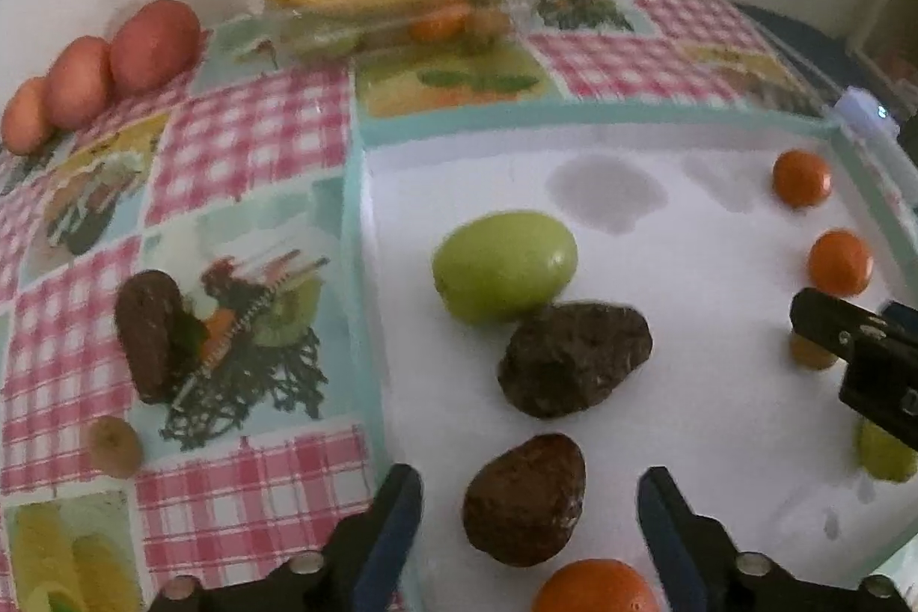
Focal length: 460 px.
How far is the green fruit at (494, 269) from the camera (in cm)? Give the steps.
Actual span ≈ 4.9 cm
Endpoints: (439, 293), (572, 236)
Span in the image = √((572 − 439)² + (293 − 236)²) = 145 px
Distance from the camera = focal length × actual span ÷ span in the image = 460 × 4.9 ÷ 145 = 15.5 cm
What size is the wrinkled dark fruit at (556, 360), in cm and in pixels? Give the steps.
Actual span ≈ 5.5 cm
Endpoints: (498, 380), (649, 330)
Span in the image = √((649 − 498)² + (380 − 330)²) = 159 px
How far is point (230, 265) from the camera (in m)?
0.172
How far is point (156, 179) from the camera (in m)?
0.183
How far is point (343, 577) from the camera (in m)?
0.071
